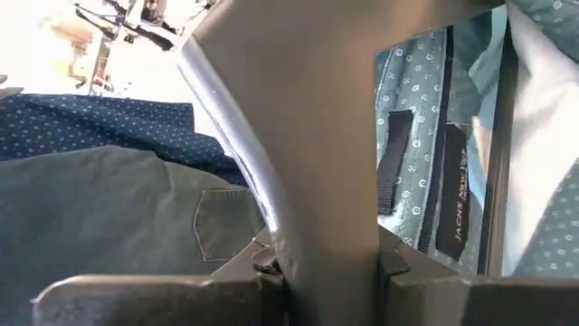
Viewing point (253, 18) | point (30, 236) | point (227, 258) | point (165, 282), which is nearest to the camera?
point (165, 282)

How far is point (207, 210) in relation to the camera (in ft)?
1.81

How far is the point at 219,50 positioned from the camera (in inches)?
2.45

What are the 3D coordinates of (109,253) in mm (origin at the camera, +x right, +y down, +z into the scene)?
(-276, 133, 441)

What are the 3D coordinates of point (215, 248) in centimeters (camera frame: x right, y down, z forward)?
(-14.0, 15.3, 54.1)

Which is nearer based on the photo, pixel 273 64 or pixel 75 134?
pixel 273 64

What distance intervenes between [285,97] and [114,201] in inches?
19.29

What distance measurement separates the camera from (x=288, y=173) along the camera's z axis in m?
0.07

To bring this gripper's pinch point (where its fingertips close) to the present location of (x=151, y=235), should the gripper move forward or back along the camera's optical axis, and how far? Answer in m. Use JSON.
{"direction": "forward", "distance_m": 0.371}

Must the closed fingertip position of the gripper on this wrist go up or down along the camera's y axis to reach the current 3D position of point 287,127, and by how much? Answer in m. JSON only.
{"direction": "up", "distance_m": 0.028}

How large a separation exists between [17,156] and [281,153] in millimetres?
565

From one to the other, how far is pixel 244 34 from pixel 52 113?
609 mm

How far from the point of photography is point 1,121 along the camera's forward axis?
17.58 inches

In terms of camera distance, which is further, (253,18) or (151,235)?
(151,235)

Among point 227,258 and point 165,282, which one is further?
point 227,258

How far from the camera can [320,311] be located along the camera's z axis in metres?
0.07

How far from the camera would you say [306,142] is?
0.217 ft

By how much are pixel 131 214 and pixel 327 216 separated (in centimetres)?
48.7

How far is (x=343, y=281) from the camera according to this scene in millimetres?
69

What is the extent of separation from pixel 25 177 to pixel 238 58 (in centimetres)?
49.9

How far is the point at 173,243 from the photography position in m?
0.50

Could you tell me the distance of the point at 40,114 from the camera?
19.42 inches

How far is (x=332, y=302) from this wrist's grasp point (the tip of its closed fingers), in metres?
0.04

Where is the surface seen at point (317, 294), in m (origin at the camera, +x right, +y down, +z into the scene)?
(0.006, 0.030, 0.068)

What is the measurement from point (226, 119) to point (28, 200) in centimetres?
48.9

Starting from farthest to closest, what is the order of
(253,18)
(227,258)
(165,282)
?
(227,258) > (253,18) > (165,282)

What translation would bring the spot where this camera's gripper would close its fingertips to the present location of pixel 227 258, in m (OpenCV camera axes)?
(-0.131, 0.156, 0.443)
